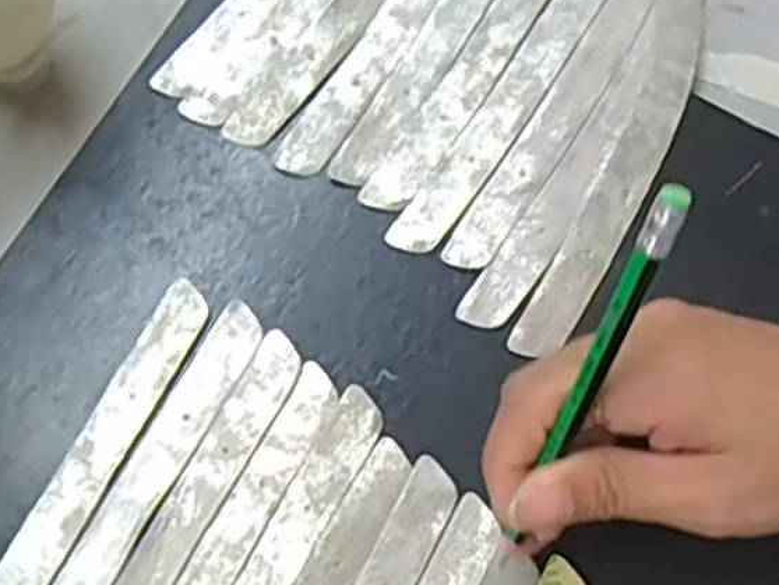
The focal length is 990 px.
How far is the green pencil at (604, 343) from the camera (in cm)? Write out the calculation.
Opposite edges: (681, 185), (541, 466)
True size parallel to the image plane ≈ 8.4 cm
Size in pixels = √((681 - 541)² + (466 - 185)²) = 314 px
Depth = focal length × true size / size in pixels = 990 × 8.4 / 314 = 26.5 cm
